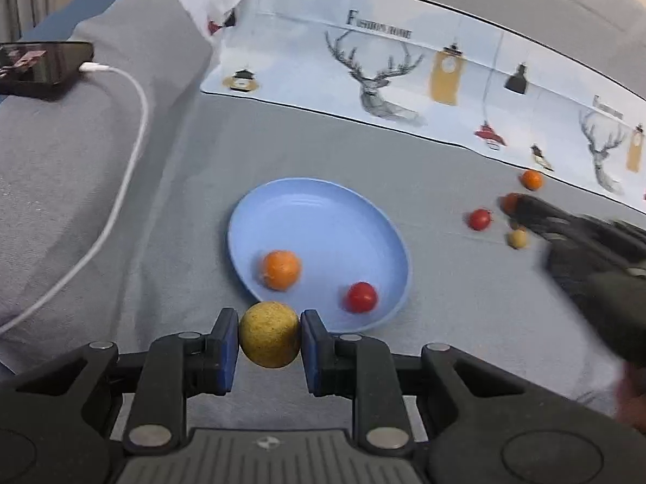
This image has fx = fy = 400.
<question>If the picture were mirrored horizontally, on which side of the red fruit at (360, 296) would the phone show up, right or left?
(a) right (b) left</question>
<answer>a</answer>
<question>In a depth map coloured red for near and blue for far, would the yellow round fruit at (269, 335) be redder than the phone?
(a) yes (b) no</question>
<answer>a</answer>
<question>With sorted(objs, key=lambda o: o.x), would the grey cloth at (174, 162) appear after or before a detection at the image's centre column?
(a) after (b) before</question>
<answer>b</answer>
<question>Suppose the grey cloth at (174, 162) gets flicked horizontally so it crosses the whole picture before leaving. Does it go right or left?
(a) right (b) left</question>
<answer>a</answer>
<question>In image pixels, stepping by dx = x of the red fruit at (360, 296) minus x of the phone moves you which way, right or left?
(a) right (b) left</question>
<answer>a</answer>
